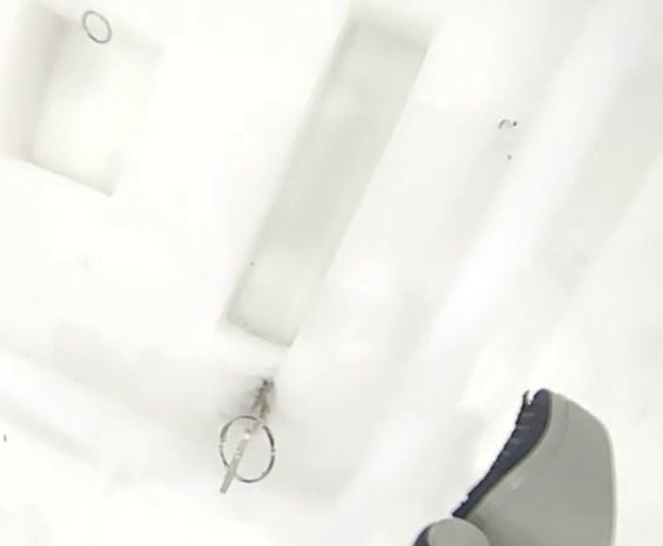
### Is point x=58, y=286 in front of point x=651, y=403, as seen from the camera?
Yes.

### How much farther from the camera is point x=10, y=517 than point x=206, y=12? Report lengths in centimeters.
4.2 centimeters.

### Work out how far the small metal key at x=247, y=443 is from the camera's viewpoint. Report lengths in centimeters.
19.3 centimeters.

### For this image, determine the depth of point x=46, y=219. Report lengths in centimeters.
18.2 centimeters.

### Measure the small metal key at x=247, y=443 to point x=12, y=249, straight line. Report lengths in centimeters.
10.6 centimeters.

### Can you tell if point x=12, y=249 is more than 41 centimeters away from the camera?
No.

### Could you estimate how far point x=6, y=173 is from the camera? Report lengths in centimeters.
18.2 centimeters.

